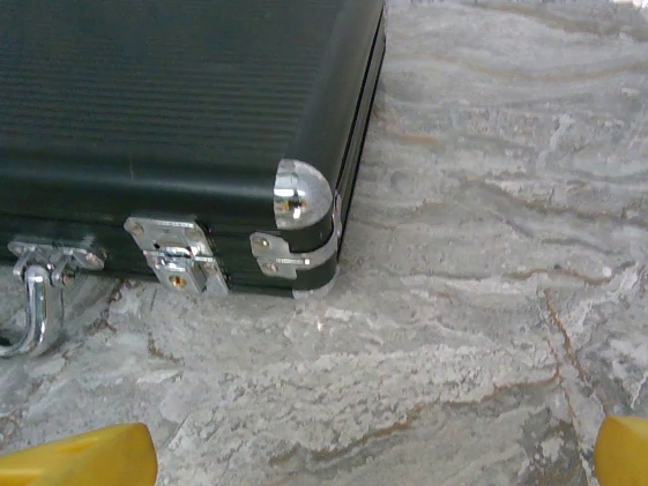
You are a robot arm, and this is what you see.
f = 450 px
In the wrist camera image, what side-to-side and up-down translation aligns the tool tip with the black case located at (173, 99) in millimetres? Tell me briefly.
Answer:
About 72 mm to the left and 59 mm up.
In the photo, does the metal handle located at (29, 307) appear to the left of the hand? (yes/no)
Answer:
yes
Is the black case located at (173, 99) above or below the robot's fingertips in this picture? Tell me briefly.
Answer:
The black case located at (173, 99) appears above the robot's fingertips in the picture.
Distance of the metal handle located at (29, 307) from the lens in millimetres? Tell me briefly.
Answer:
Around 161 mm.
